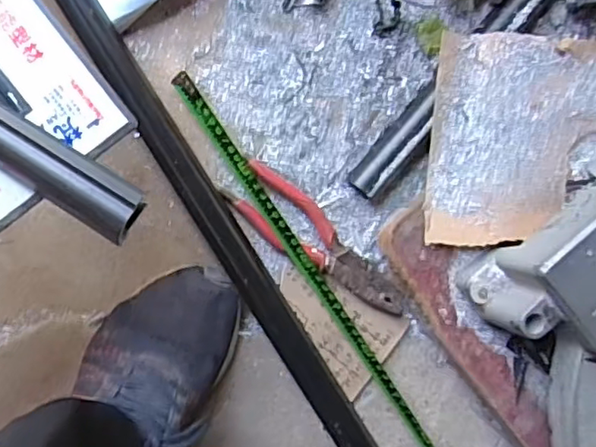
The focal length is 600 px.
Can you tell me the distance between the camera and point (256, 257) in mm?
546

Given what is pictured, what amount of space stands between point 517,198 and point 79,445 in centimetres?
40.8

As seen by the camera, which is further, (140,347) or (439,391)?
(439,391)

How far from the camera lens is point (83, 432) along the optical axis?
367 mm

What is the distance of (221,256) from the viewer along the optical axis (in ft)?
1.718

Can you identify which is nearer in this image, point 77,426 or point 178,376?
point 77,426

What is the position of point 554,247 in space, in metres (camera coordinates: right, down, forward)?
(0.199, 0.017, 0.514)

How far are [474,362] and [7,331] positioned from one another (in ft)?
1.367

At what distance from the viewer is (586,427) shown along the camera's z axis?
0.540 metres

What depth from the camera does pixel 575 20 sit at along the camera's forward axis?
59.6 cm

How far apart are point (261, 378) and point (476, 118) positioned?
0.993 ft

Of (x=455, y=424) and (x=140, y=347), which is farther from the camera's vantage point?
(x=455, y=424)

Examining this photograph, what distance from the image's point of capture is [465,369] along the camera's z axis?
57.1 cm

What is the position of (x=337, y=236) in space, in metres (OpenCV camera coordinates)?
(0.034, 0.011, 0.570)

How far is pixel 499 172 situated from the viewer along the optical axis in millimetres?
556

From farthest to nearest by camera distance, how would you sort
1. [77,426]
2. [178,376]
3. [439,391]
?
[439,391]
[178,376]
[77,426]

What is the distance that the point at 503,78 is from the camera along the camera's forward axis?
0.559 metres

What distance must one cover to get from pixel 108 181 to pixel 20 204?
2.51 inches

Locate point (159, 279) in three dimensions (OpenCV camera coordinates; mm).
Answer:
(-124, 50, 529)

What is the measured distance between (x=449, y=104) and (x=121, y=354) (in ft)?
1.170

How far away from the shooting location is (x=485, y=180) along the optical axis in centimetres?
55.5

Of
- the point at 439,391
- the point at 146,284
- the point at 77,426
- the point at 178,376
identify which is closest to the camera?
the point at 77,426

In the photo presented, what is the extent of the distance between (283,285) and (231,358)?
0.264 ft
